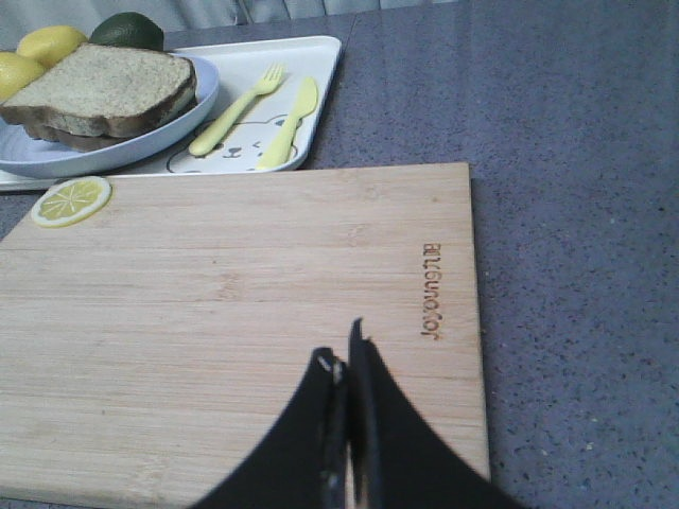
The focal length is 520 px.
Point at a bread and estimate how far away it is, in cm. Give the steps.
Location: (111, 92)
Endpoints: (21, 90), (185, 106)
Size in the image = √((185 - 21)² + (106 - 90)²) = 165 px
Physical size ≈ 14.4 cm
Distance = focal length × physical size / size in the image = 520 × 14.4 / 165 = 45.4 cm
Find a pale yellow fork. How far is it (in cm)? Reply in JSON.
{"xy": [213, 135], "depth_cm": 46.2}
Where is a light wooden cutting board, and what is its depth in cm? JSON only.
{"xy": [163, 320], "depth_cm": 29.7}
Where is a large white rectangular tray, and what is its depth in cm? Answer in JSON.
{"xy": [241, 63], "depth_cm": 59.4}
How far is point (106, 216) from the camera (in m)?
0.381
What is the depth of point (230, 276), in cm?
31.5
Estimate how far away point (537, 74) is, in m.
0.478
